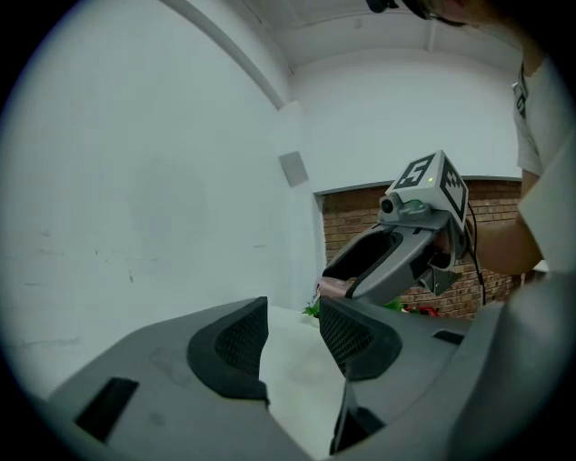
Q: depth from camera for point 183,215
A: I'd estimate 12.4 inches.
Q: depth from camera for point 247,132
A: I'd estimate 22.2 inches.
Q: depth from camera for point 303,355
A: I'd estimate 12.0 inches.
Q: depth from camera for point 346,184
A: I'd estimate 32.2 inches.
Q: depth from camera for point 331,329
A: I'd estimate 3.3 inches.
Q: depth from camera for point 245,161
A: I'd estimate 21.7 inches.
